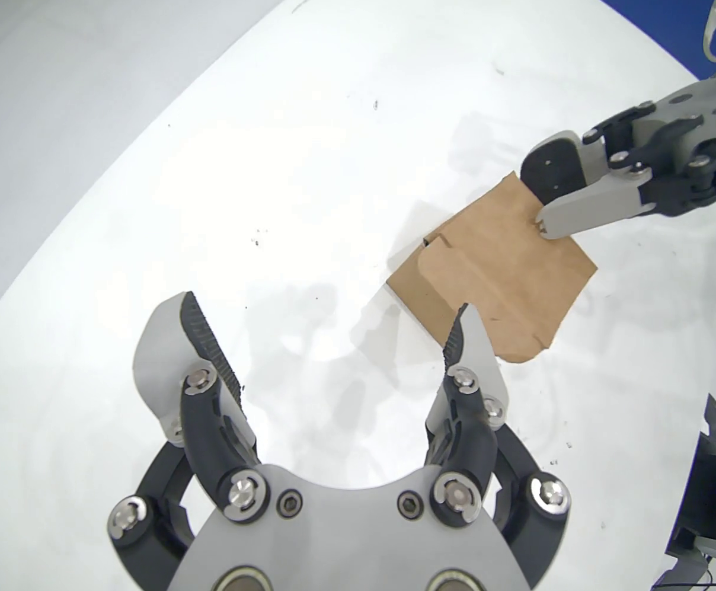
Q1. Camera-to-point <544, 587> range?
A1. 193 millimeters.

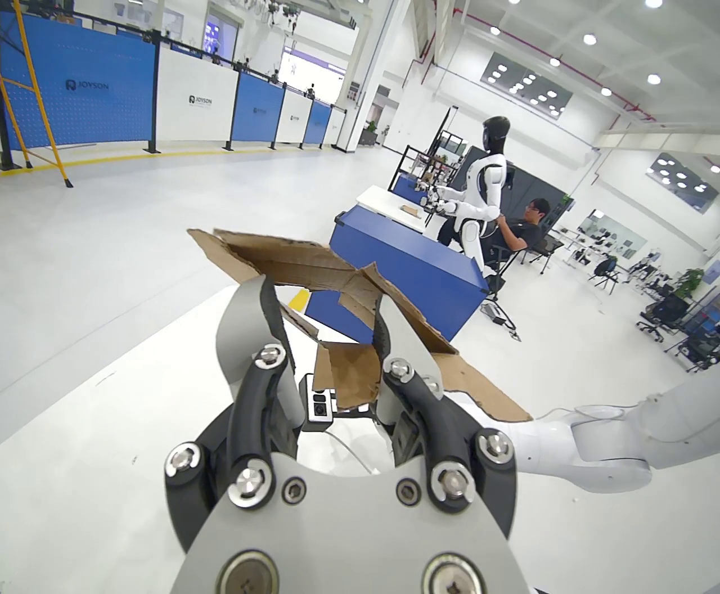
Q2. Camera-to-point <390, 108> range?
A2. 6619 millimeters.

